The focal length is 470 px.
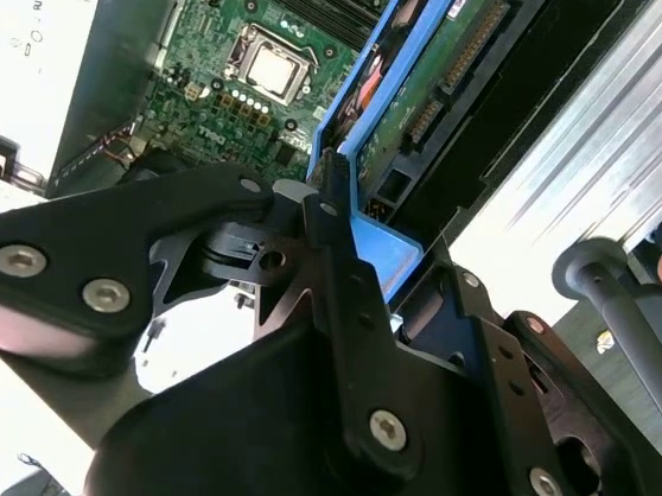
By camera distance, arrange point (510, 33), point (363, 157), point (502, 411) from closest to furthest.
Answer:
point (502, 411) < point (510, 33) < point (363, 157)

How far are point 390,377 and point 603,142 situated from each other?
47.1 cm

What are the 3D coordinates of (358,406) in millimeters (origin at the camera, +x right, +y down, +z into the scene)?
(4, 22, 66)

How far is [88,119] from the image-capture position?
1.099 feet

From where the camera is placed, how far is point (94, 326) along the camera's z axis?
0.209 ft

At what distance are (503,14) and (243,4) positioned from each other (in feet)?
1.070

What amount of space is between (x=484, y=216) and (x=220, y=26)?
0.317 metres

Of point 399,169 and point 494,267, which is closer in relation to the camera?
point 399,169

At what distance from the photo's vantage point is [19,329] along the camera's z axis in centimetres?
6.2

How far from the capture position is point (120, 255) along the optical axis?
7.5cm

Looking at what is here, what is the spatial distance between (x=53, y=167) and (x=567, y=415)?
335mm

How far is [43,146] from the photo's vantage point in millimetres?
308

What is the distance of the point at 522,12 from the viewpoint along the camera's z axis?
11.2 cm

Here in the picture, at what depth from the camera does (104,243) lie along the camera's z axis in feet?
0.247

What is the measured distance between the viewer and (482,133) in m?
0.126

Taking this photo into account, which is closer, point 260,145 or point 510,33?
point 510,33

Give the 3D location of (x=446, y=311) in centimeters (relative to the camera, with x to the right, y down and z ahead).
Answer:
(2.9, 1.6, 11.7)

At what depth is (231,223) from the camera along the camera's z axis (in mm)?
102

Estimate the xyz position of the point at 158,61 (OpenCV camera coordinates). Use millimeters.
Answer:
(-153, -166, 413)

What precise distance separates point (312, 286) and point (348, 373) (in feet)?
0.082

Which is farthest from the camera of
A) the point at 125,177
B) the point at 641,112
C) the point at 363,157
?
the point at 641,112

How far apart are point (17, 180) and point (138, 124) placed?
148 mm

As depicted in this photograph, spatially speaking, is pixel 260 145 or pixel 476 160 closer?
pixel 476 160
